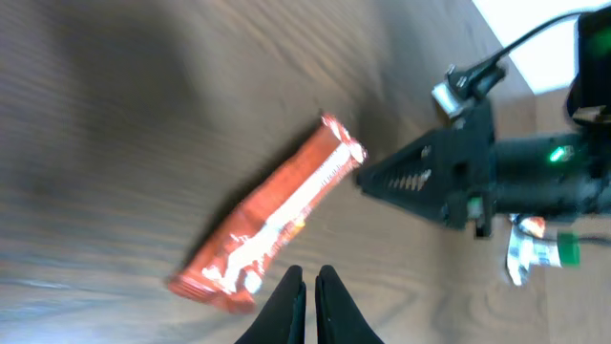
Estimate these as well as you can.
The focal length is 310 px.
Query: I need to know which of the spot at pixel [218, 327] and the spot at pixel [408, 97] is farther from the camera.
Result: the spot at pixel [408, 97]
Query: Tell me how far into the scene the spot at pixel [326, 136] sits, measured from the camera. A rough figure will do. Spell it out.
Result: twenty-five centimetres
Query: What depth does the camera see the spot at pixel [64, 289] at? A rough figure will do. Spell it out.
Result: fifteen centimetres
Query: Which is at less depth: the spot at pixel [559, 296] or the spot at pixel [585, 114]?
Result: the spot at pixel [585, 114]
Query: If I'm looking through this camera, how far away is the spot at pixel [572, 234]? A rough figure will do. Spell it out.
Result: sixty centimetres
